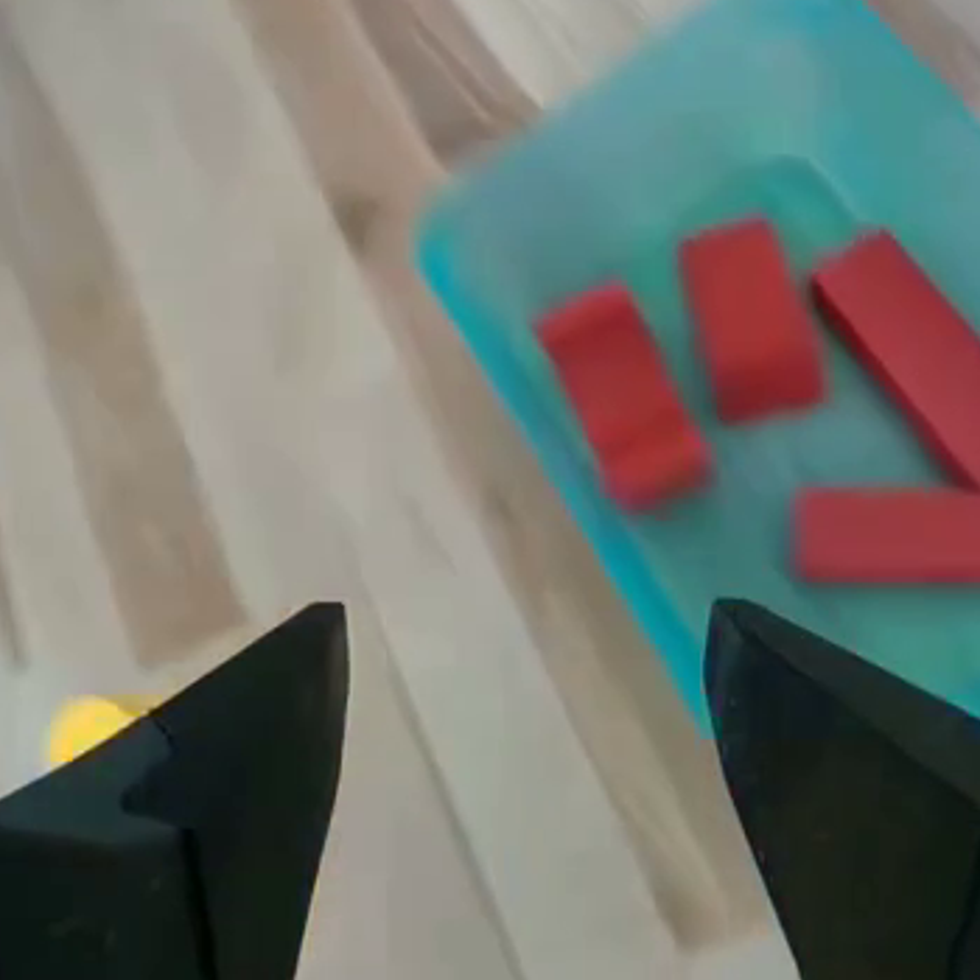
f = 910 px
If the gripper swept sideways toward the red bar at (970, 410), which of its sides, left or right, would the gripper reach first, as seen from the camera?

left

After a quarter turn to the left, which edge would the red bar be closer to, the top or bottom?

top

